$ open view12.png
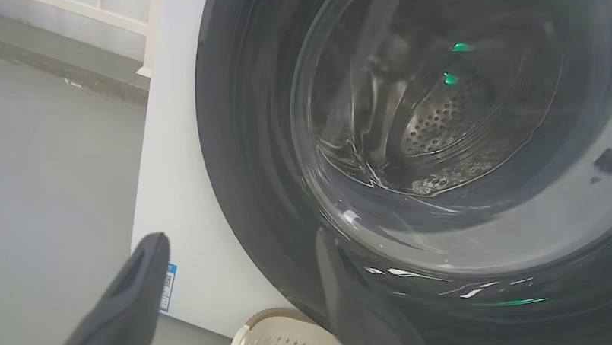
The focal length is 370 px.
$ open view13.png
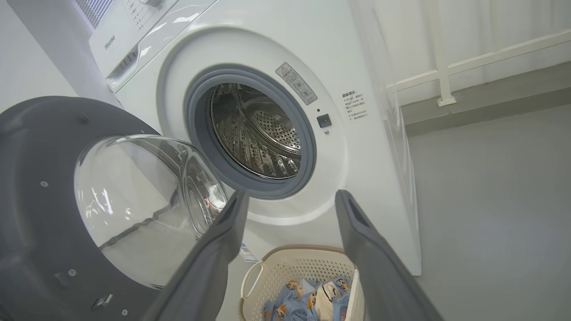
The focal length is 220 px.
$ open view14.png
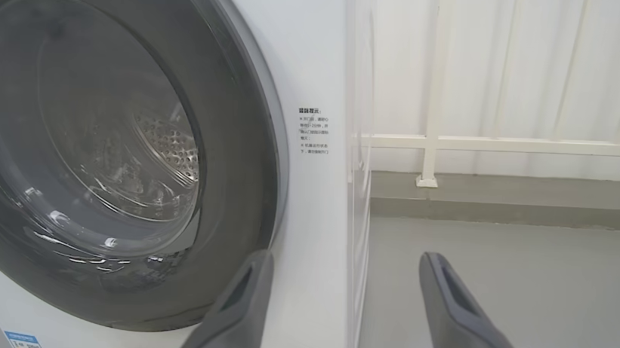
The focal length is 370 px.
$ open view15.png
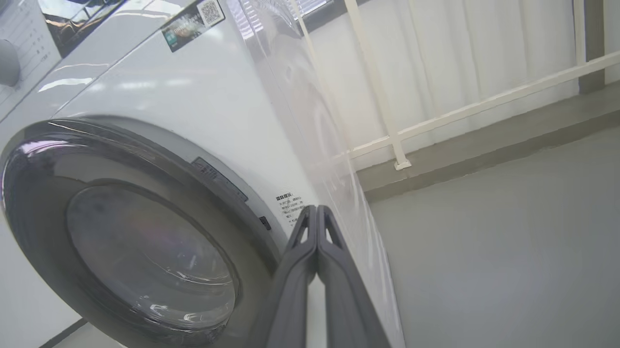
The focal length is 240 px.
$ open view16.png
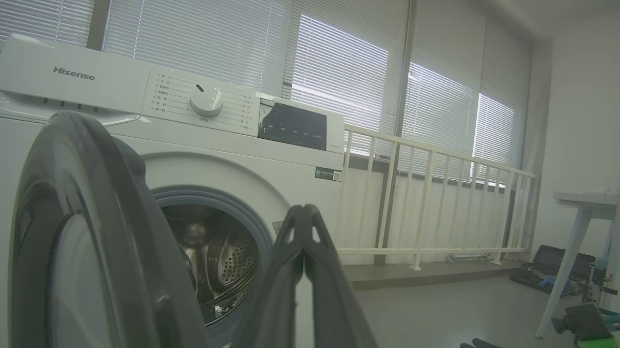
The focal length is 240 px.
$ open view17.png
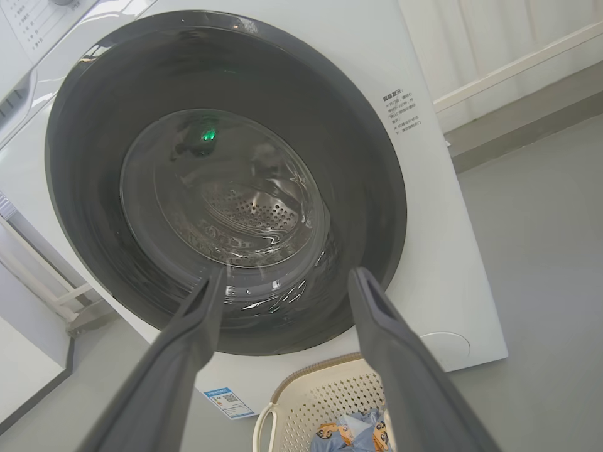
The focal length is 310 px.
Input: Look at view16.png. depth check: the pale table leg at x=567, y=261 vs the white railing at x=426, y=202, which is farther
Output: white railing
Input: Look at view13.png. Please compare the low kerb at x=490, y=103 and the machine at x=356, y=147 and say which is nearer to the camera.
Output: machine
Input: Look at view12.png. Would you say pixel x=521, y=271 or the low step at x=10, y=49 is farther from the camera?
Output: low step at x=10, y=49
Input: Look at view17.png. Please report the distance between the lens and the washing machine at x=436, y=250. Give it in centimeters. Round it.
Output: 42
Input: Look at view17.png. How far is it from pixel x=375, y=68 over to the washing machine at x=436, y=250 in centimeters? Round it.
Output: 24
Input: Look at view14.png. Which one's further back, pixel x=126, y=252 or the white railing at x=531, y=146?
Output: white railing at x=531, y=146
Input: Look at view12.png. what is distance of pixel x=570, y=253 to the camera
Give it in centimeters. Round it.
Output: 44
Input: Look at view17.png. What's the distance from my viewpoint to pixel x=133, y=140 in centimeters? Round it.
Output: 37
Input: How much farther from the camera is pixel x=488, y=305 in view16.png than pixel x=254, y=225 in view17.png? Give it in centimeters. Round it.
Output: 85
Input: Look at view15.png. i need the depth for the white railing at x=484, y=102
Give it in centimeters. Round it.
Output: 90
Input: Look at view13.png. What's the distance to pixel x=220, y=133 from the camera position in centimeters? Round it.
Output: 61
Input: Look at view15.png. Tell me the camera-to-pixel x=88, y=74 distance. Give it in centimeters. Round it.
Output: 23
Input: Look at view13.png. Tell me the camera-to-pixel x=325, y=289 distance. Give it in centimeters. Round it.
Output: 47
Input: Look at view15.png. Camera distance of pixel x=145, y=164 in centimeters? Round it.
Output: 21
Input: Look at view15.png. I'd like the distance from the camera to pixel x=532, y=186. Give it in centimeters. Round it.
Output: 74
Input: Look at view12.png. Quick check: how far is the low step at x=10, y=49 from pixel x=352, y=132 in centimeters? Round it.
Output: 120
